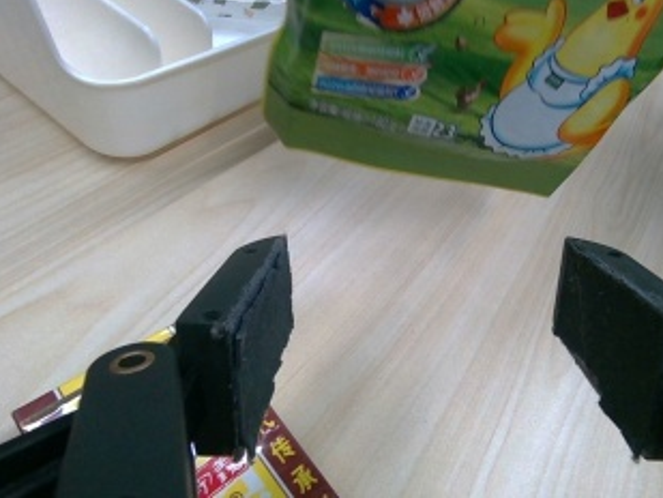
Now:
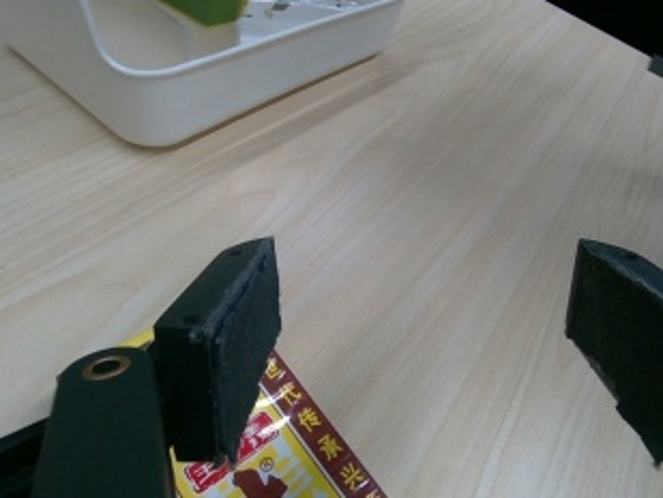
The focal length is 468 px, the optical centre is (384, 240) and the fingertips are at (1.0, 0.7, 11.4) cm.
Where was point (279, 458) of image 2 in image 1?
[250, 492]
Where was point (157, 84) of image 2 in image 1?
[125, 93]
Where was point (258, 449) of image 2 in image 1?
[227, 484]
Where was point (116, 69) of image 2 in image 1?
[80, 80]
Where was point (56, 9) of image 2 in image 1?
[12, 17]
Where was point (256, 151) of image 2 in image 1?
[234, 158]
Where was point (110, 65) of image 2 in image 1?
[73, 76]
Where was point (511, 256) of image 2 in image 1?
[503, 260]
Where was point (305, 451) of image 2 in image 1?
[277, 485]
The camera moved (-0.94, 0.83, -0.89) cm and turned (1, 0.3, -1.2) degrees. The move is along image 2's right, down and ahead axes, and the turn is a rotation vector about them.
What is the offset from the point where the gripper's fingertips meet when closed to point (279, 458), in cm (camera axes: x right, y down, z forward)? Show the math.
Match in image 1: (250, 492)
Lens distortion: small
With the camera's turn undone = (250, 492) rotated by (-1, -0.3, 1.2) degrees = (241, 500)
Shift in y = 500 - 458 = 42 px
Pixels from centre = 500 - 240 = 260 px
Depth = (focal length × move down - pixels from centre × move ahead) / shift = (468 × 0.83 - 260 × (-0.89)) / 42 = (388.44 - (-231.4)) / 42 = 619.84 / 42 = 14.8 cm
Right of the camera = (x - centre x) × depth / focal length = (279 - 384) × 14.8 / 468 = -3.3 cm
Down from the camera = (y - centre y) × depth / focal length = (458 - 240) × 14.8 / 468 = 6.9 cm
From the fingertips = (right, down, depth) - fingertips = (-3.3, 6.9, 14.8) - (1.0, 0.7, 11.4) = (-4.3, 6.2, 3.4) cm
Between the fingers? no
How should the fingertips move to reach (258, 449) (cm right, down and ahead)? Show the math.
Match in image 1: (227, 484)
Lens distortion: small
With the camera's turn undone = (227, 484) rotated by (-1, -0.3, 1.2) degrees = (218, 492)
Shift in y = 492 - 449 = 43 px
Pixels from centre = 492 - 240 = 252 px
Depth = (focal length × move down - pixels from centre × move ahead) / shift = (468 × 0.83 - 252 × (-0.89)) / 43 = (388.44 - (-224.28)) / 43 = 612.72 / 43 = 14.2 cm
Right of the camera = (x - centre x) × depth / focal length = (258 - 384) × 14.2 / 468 = -3.8 cm
Down from the camera = (y - centre y) × depth / focal length = (449 - 240) × 14.2 / 468 = 6.3 cm
From the fingertips = (right, down, depth) - fingertips = (-3.8, 6.3, 14.2) - (1.0, 0.7, 11.4) = (-4.8, 5.6, 2.8) cm
Between the fingers? no
